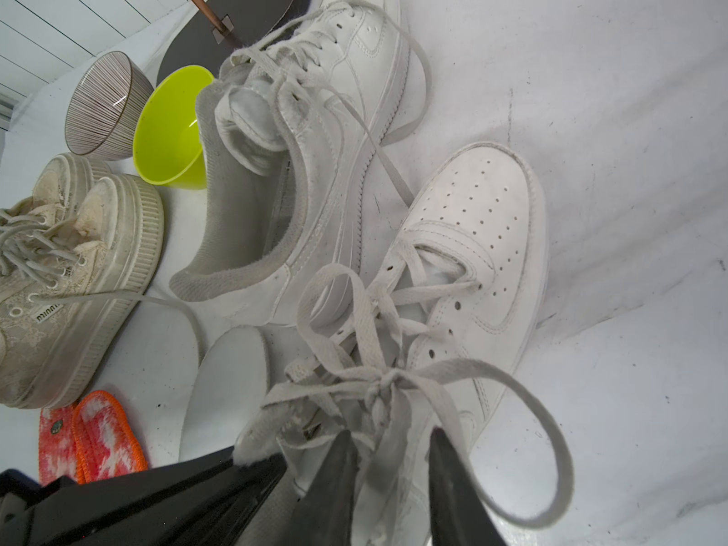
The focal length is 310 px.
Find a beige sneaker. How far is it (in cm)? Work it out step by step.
Position in the image: (39, 336)
Endpoints: (64, 219), (64, 405)
Apparent span = 405 - 219 = 186 px
True span: about 18.3 cm
Distance from the camera = focal length * true span / apparent span = 310 * 18.3 / 186 = 30.5 cm
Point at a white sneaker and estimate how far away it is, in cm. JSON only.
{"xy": [448, 304], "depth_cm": 15.0}
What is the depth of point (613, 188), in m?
0.197
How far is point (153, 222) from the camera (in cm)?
32.5
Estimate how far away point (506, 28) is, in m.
0.245
